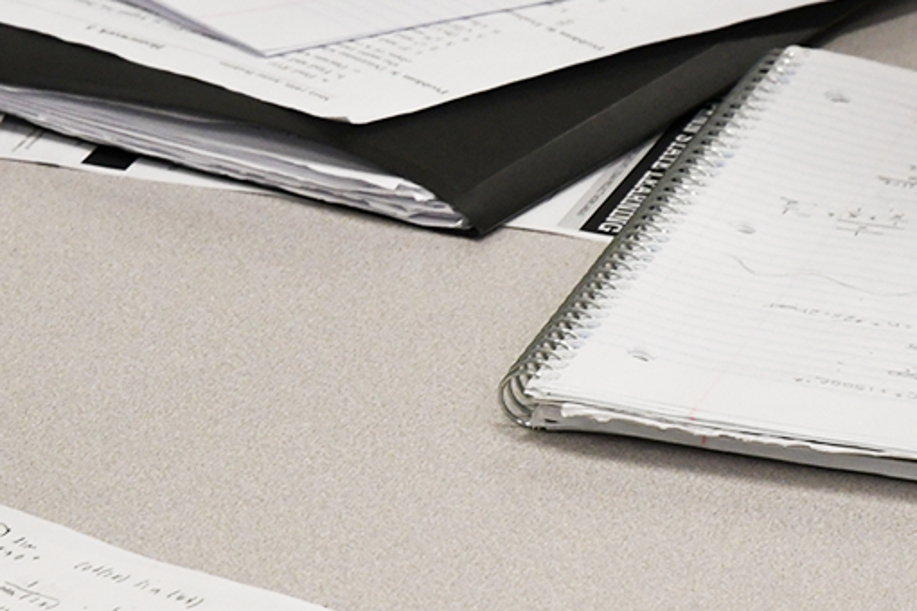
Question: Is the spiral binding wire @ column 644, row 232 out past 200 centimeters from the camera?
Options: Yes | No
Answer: No

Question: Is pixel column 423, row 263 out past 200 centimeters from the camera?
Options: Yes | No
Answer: No

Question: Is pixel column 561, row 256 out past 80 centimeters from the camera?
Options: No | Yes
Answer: Yes

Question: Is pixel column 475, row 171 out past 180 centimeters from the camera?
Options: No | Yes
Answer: No

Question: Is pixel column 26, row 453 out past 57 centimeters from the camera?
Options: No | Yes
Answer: Yes

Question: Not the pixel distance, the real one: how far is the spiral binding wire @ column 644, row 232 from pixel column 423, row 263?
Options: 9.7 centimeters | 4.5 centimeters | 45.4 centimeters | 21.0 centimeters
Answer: 9.7 centimeters

